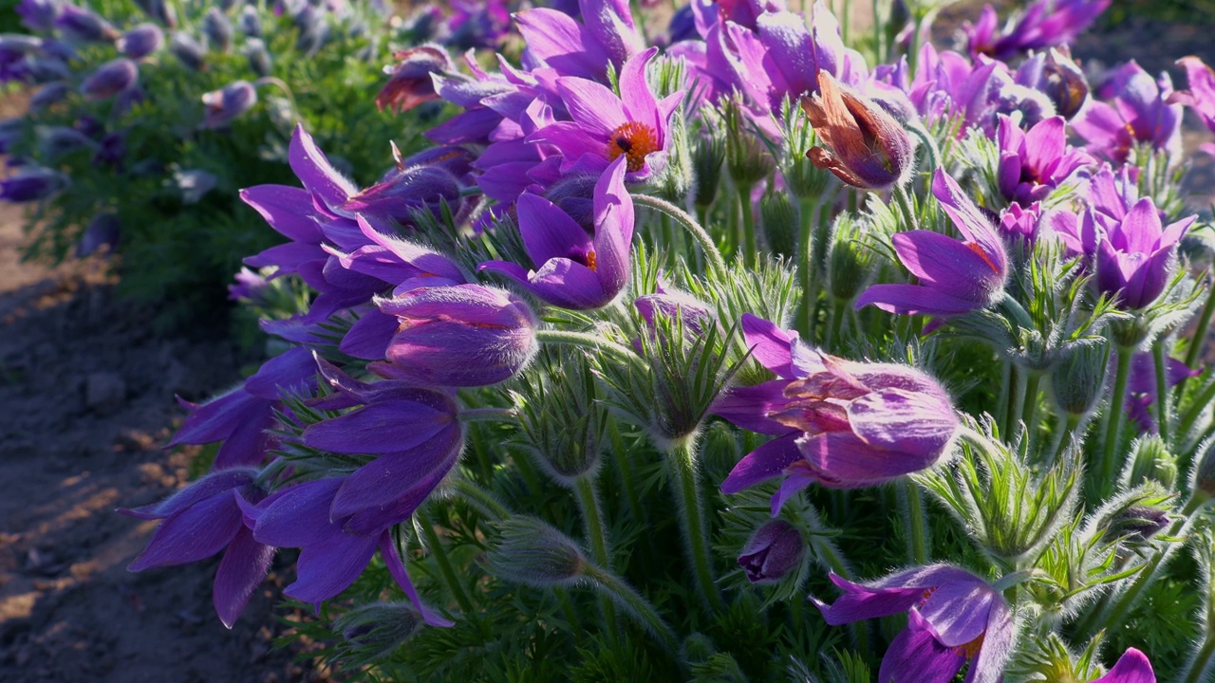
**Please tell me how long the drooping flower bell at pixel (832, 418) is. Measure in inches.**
That's around 1.7 inches.

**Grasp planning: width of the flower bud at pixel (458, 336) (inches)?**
roughly 0.8 inches

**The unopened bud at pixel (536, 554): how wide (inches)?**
That'd be about 0.5 inches.

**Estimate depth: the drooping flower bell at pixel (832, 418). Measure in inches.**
About 10.2 inches.

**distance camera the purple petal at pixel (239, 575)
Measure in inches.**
I'd estimate 12.1 inches.

